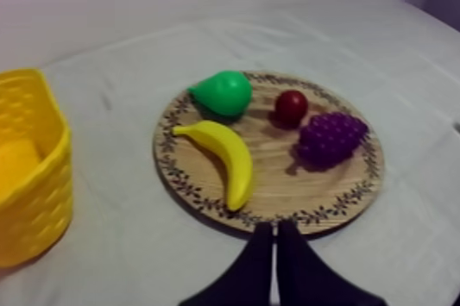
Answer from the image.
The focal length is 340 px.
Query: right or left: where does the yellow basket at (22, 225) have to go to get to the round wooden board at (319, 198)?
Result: right
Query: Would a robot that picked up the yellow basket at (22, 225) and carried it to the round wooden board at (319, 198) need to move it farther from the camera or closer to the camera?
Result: farther
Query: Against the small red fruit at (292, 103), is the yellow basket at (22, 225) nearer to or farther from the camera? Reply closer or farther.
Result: closer
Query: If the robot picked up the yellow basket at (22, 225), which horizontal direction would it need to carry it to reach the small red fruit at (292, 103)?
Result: right
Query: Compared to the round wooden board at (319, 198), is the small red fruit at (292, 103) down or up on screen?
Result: up
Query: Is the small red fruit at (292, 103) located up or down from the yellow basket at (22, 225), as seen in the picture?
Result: up
